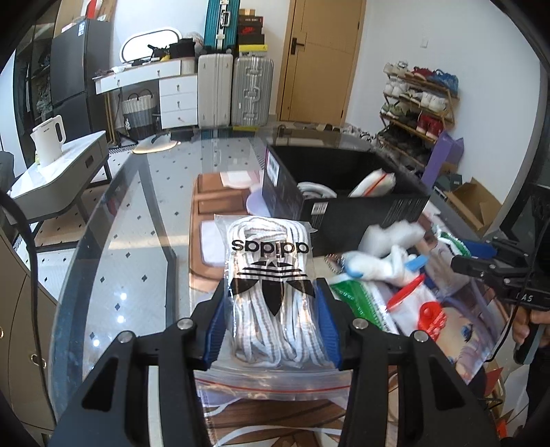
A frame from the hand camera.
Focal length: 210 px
Operator: What's the camera depth reading for the spot at 315,73?
Robot: about 75.8 inches
Operator: Who's farther from the camera here, the spot at 105,183 or the spot at 98,252?
Robot: the spot at 105,183
Operator: How far would I have to move to get from the spot at 98,252 to the spot at 214,165 in a straight line?
Robot: about 9.6 inches
Operator: By what amount is the spot at 271,196 deeper than the spot at 330,272?
Robot: about 1.5 inches
